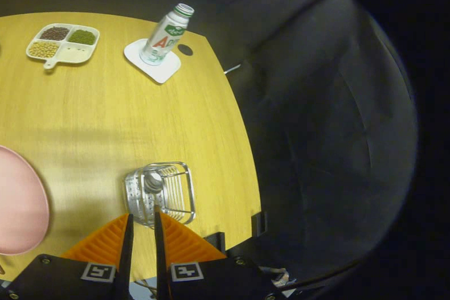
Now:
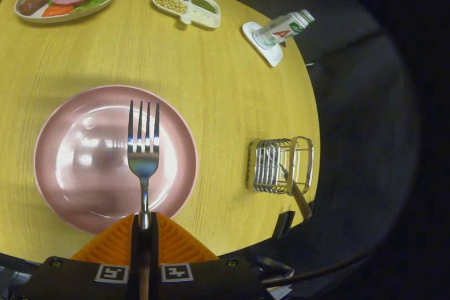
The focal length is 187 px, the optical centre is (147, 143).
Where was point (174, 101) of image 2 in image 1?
[32, 150]
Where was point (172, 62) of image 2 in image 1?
[34, 111]
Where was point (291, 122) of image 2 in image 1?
[192, 138]
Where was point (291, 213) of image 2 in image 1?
[220, 235]
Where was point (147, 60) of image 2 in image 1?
[12, 113]
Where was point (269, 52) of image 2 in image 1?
[159, 67]
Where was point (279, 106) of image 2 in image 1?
[171, 126]
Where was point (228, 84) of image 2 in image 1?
[93, 118]
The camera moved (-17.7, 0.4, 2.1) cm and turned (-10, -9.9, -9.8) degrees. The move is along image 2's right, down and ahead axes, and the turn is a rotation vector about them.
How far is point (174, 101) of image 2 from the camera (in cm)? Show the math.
Match in image 1: (32, 150)
Lens distortion: too large to triangulate
Depth by eye ≈ 27.0 cm
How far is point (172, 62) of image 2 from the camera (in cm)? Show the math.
Match in image 1: (34, 111)
Lens distortion: too large to triangulate
Depth by eye ≈ 27.9 cm
